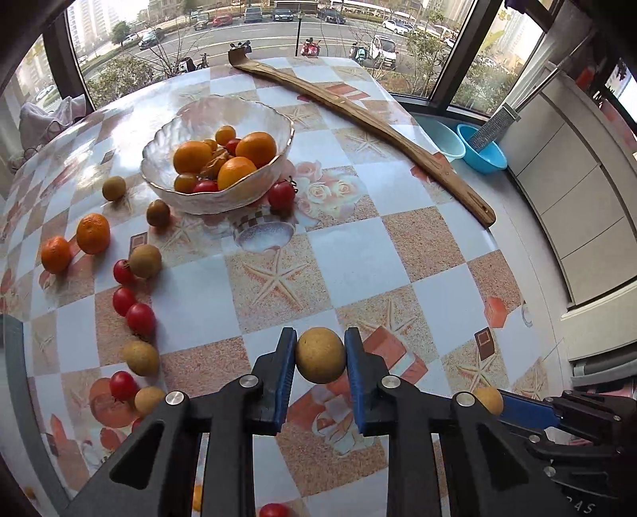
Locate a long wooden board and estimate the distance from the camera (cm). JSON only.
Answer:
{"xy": [370, 119], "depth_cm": 24.0}

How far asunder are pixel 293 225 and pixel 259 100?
0.207 metres

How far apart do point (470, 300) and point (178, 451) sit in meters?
0.222

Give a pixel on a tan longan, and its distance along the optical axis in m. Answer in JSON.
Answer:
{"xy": [321, 355], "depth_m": 0.103}

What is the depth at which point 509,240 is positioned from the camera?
953 millimetres

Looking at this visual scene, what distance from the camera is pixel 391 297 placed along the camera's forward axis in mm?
179

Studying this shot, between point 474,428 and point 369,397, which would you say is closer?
point 474,428

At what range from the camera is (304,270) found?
0.178m

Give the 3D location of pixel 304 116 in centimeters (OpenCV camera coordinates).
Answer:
(-2.0, -18.4, 24.9)

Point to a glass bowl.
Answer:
(191, 127)

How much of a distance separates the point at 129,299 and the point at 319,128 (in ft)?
0.818

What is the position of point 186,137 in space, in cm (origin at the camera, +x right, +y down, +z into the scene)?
(-12.9, -12.9, 18.4)

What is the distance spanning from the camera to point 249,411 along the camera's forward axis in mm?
70

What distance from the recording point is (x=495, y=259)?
0.670 feet

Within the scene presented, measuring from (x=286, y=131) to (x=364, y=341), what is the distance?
0.173 meters

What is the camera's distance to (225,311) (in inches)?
6.29

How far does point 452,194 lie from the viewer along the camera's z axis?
8.91 inches

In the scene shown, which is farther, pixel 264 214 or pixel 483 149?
pixel 483 149

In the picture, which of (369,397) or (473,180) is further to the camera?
(473,180)

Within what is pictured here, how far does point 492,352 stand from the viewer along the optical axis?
0.169m
